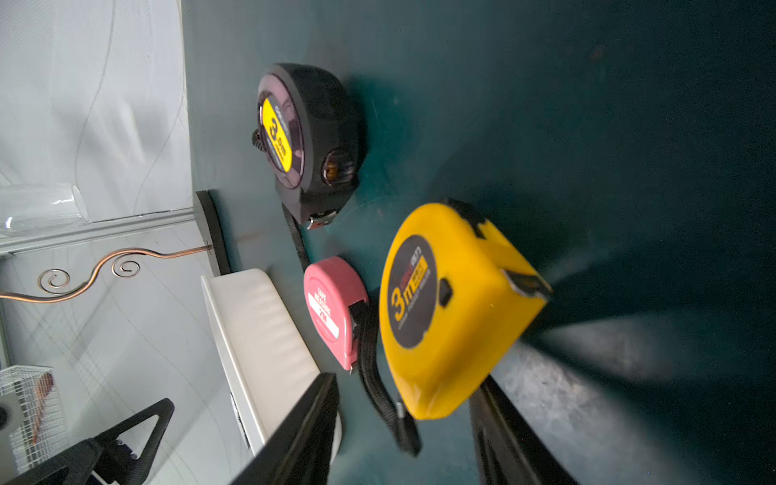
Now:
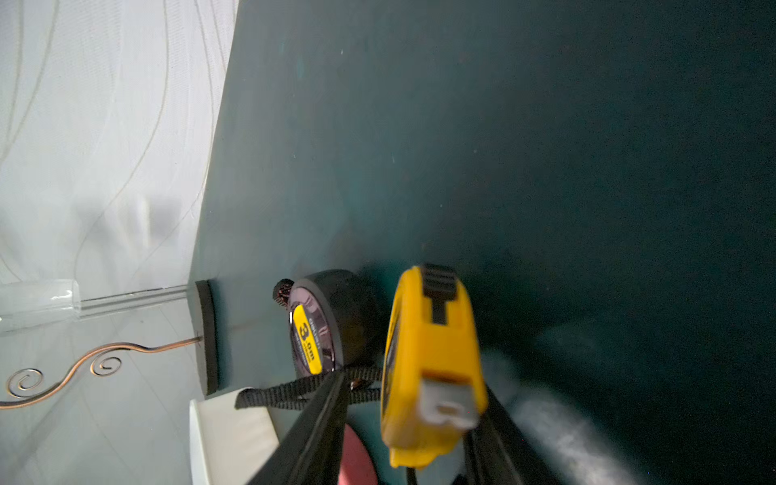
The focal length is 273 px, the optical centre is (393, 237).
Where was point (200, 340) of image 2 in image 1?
[210, 247]
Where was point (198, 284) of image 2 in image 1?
[199, 194]
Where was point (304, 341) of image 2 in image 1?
[278, 144]
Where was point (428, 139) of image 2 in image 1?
out of view
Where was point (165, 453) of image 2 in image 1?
[199, 350]
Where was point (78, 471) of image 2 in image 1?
[128, 362]
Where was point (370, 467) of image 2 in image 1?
[360, 287]
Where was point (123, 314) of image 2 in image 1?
[137, 235]
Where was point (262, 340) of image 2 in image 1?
[260, 222]
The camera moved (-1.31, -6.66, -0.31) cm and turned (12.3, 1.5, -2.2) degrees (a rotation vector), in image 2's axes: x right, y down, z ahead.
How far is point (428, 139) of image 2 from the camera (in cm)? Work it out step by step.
Match in image 1: out of view, so can't triangulate
Estimated depth ≈ 12.5 cm
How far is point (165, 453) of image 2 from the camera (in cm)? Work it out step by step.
Match in image 1: (199, 350)
Lens distortion: small, but non-square pixels can throw off triangulation
Estimated depth ≈ 64.9 cm
